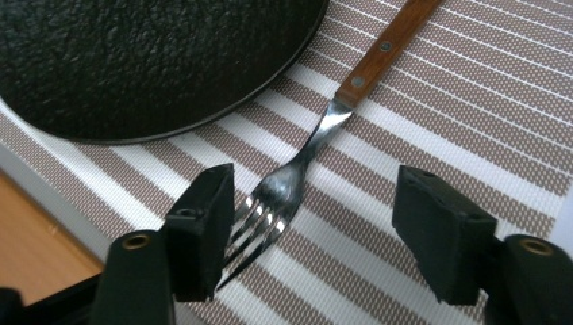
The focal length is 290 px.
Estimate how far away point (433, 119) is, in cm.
15.2
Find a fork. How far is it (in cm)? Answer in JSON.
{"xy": [265, 213], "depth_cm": 14.4}
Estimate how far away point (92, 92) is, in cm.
16.6
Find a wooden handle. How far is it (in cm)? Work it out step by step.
Pixel: (388, 46)
Edge pixels: (377, 40), (397, 56)
Apparent size = sqrt((397 - 377)**2 + (56 - 40)**2) = 26 px
True size ~ 1.4 cm
Depth = focal length * true size / apparent size = 290 * 1.4 / 26 = 15.6 cm
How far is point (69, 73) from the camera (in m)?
0.173
